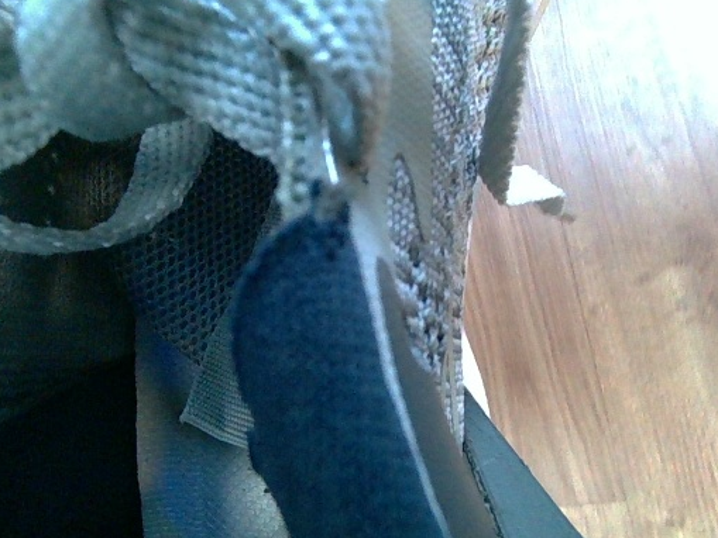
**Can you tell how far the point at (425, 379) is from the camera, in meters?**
about 0.07 meters

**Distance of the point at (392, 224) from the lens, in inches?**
about 3 inches

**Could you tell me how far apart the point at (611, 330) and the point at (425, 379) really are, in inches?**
about 17 inches

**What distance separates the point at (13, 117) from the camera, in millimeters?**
about 68 millimeters

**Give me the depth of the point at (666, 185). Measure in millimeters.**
about 447 millimeters

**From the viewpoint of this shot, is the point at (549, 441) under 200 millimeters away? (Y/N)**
N

